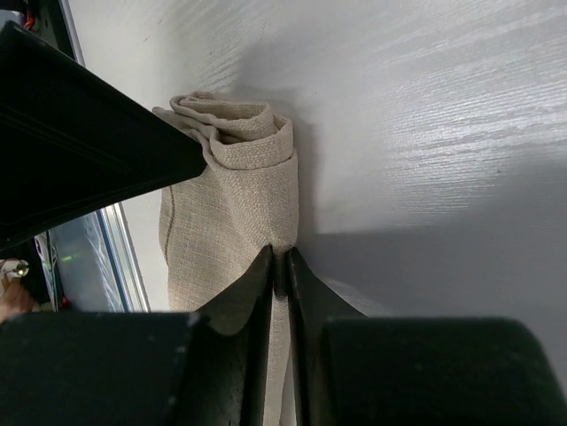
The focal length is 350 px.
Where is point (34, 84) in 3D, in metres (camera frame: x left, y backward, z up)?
(0.075, -0.102, 0.038)

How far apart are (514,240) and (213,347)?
0.082 m

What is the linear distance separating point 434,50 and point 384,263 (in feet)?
0.215

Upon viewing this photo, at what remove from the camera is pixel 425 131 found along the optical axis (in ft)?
0.315

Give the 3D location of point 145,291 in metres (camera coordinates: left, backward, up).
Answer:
(0.129, -0.320, -0.073)

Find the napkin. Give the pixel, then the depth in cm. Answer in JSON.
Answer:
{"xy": [239, 213], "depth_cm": 14.1}

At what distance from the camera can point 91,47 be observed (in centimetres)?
26.5

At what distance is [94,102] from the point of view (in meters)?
0.115

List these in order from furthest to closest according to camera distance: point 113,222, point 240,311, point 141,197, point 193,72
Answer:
point 113,222 → point 141,197 → point 193,72 → point 240,311

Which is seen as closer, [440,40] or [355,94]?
[440,40]

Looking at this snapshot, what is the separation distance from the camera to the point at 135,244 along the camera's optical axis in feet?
1.000

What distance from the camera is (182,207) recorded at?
0.177 m

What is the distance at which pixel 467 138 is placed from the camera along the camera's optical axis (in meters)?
0.088

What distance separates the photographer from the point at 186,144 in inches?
5.62

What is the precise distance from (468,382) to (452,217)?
7.5 cm

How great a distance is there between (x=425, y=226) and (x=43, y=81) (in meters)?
0.123

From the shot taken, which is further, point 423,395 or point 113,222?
point 113,222

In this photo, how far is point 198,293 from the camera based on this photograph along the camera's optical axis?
0.182m
